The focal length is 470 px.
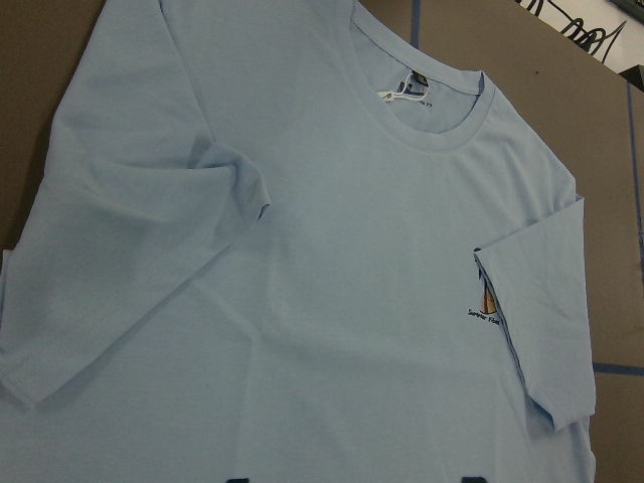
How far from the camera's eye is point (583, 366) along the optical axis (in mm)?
477

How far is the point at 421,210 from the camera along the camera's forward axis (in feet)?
1.30

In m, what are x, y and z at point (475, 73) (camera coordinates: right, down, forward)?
(0.153, -0.171, 0.470)

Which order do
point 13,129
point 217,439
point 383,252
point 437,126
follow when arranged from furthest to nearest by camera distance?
point 437,126, point 383,252, point 217,439, point 13,129

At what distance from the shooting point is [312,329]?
322mm

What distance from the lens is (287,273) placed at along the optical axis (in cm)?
31.8

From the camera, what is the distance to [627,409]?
0.52 meters

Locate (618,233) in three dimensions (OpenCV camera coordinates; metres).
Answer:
(0.364, -0.013, 0.575)

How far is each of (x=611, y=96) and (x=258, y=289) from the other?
0.59 metres

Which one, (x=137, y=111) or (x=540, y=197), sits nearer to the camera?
(x=137, y=111)

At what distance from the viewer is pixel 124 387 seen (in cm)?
25.3

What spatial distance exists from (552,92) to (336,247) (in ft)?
1.23

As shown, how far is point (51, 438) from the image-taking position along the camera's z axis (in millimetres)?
232

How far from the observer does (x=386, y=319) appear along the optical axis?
0.36 m

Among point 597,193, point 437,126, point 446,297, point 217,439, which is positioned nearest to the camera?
point 217,439

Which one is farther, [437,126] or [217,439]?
[437,126]

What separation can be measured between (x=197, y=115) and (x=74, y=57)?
74 mm

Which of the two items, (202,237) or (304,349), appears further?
(304,349)

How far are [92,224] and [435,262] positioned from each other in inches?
10.35

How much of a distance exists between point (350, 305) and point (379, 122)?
0.15m

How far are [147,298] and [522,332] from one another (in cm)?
33.9

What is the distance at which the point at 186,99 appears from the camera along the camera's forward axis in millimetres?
300

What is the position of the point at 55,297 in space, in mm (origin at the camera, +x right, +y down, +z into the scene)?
(-138, 28, 242)
